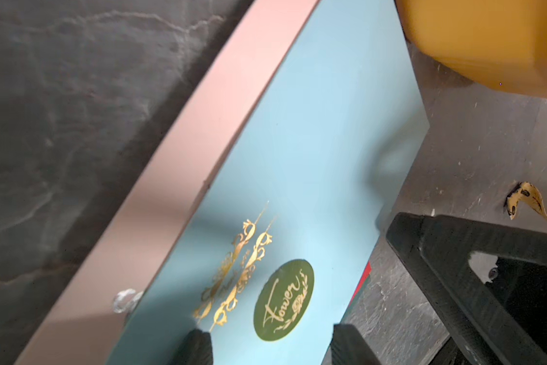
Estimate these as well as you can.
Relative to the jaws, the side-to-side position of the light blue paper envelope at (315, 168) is 17 millimeters right.
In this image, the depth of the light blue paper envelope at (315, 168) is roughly 120 millimeters.
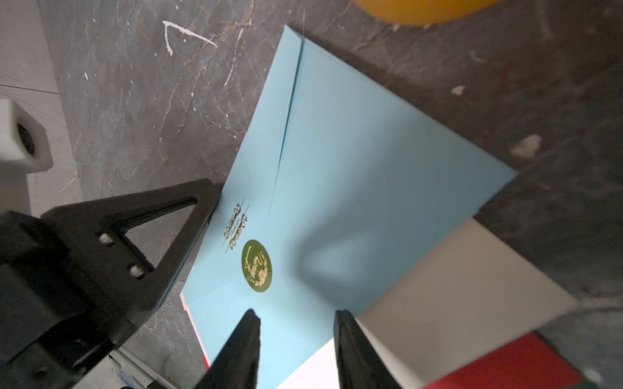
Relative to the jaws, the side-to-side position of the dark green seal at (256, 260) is 30 millimeters left.
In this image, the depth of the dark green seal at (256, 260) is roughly 147 millimeters.
